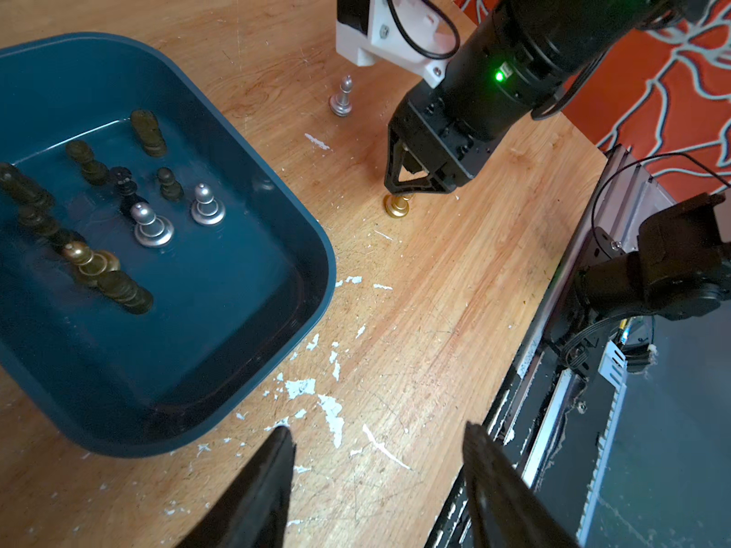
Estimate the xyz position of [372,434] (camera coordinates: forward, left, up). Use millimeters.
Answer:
(252, -6, -121)

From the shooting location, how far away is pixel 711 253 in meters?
0.250

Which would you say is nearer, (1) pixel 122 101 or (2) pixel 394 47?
(2) pixel 394 47

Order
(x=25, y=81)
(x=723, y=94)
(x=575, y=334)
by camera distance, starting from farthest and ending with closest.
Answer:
(x=723, y=94)
(x=575, y=334)
(x=25, y=81)

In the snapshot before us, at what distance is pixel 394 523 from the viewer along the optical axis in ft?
0.782

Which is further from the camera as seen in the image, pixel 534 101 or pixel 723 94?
pixel 723 94

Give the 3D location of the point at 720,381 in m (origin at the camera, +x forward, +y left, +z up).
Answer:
(0.407, -0.485, -0.138)

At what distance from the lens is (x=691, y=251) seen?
0.861 ft

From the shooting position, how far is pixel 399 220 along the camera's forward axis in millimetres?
321

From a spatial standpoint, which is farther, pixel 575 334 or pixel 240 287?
pixel 575 334

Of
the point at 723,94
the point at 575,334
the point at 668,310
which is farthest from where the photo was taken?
the point at 723,94

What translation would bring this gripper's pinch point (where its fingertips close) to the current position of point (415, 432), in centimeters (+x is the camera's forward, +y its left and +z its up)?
(16.6, -4.0, -7.7)

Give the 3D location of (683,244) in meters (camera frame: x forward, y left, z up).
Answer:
(0.271, -0.291, 0.026)

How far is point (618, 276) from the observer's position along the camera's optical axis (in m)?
0.328

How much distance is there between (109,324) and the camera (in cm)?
21.7

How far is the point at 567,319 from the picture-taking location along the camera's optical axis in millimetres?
349

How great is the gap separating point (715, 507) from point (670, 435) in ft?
0.270

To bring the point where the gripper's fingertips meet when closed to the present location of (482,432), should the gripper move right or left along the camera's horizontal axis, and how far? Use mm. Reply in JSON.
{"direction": "right", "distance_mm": 31}

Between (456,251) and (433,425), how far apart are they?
164mm

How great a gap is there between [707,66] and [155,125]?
680 millimetres

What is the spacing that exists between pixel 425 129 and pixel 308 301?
0.497 feet

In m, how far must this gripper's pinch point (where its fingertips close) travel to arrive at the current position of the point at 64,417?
0.152

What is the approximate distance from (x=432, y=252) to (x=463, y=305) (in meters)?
0.060

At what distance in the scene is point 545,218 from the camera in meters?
0.394

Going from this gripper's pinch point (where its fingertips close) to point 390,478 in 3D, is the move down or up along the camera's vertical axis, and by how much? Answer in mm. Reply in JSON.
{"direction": "down", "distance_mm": 104}

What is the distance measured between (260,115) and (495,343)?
0.320m

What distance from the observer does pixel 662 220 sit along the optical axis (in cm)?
29.4
